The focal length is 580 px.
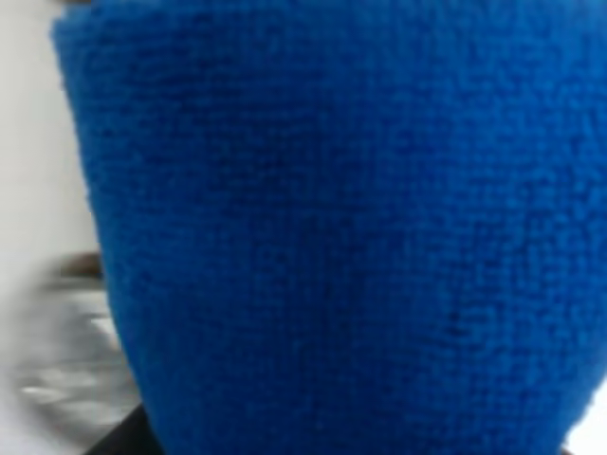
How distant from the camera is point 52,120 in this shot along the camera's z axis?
282 mm

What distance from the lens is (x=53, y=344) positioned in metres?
0.272

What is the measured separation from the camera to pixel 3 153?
0.279 m

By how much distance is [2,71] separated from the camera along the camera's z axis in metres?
0.283

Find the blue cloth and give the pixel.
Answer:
[321,228]

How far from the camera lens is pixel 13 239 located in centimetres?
27.7

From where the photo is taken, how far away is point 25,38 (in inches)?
11.23

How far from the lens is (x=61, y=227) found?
27.7 cm

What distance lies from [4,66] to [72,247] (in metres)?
0.095

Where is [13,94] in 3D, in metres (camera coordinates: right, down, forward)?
(-0.141, -0.065, 0.282)

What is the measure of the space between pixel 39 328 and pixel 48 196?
6.2cm

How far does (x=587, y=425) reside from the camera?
0.255 meters

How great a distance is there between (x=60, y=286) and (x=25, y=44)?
0.394 feet

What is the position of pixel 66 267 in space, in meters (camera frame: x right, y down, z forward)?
(-0.113, 0.019, 0.275)
